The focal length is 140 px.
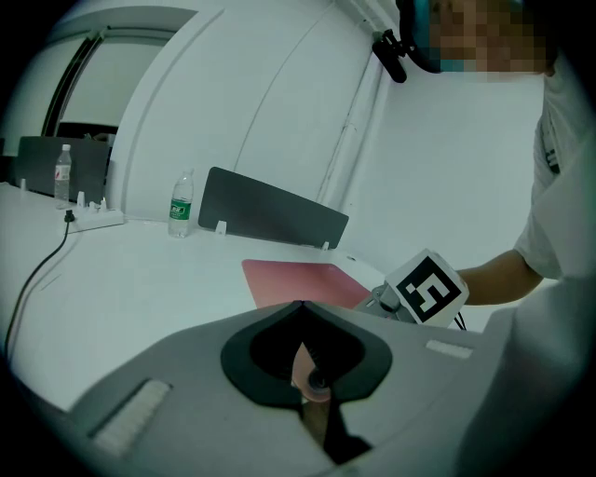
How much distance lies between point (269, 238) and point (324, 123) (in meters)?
0.749

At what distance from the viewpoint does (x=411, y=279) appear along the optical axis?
0.404 ft

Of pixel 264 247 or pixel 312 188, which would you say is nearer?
pixel 264 247

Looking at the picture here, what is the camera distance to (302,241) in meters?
0.780

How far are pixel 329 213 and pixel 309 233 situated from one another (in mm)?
162

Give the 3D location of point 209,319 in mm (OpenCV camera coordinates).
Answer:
(-152, 140, 192)

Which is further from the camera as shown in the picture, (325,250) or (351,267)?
(325,250)

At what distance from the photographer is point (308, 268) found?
543mm

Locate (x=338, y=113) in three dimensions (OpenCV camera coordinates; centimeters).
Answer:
(24.8, -78.7, 71.2)

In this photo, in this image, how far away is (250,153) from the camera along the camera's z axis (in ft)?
1.915

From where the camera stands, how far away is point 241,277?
34.1cm

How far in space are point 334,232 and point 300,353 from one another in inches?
29.66

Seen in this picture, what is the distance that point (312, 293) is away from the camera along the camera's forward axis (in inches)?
15.03

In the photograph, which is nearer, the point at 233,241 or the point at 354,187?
the point at 233,241

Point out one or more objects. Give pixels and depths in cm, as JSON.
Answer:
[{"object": "dark divider panel", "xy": [272, 221], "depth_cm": 63.9}]

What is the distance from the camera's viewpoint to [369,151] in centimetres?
87.2

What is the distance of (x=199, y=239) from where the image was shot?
16.99 inches

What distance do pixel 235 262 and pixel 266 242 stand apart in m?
0.269
